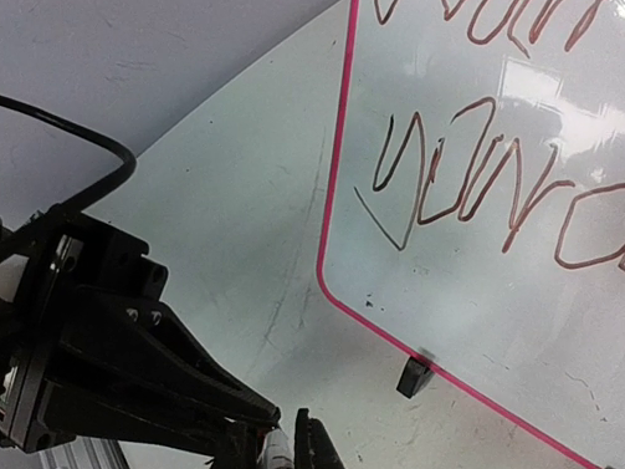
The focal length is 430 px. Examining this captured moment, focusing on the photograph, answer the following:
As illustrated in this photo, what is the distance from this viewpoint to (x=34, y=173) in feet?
1.724

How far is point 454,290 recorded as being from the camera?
0.255 m

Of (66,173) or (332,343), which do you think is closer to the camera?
(332,343)

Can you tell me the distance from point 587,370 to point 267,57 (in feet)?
1.921

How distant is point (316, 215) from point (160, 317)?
0.267 m

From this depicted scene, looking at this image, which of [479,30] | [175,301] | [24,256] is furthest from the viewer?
[175,301]

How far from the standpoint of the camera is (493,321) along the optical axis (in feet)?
0.790

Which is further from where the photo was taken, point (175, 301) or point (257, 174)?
point (257, 174)

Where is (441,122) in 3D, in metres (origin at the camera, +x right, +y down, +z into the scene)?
(0.073, -0.062, 0.228)

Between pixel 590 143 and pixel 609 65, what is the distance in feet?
0.127

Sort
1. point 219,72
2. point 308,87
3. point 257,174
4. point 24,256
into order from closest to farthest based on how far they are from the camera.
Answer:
point 24,256
point 257,174
point 308,87
point 219,72

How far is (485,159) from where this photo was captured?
217mm

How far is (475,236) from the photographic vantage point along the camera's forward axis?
0.772ft

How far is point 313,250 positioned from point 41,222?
0.289 m

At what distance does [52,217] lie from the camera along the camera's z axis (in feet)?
0.449

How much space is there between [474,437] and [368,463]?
79mm

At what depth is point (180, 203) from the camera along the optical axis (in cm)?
50.5

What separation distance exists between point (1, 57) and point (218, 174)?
329 mm

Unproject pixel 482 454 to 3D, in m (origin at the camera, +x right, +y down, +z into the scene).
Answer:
(0.124, 0.155, 0.263)

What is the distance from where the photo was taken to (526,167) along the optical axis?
20.2cm

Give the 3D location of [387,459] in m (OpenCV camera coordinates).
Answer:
(0.057, 0.165, 0.284)

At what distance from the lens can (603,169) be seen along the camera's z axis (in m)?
0.173
